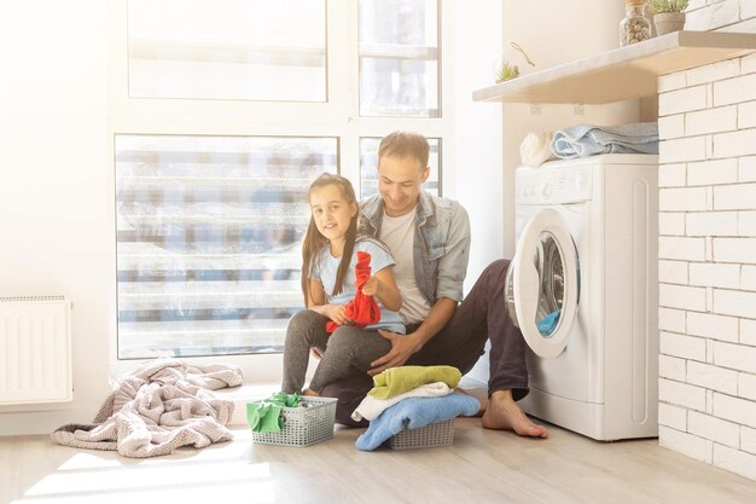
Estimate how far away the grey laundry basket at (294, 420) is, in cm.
286.1
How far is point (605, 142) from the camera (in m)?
2.922
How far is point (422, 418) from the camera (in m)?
2.797
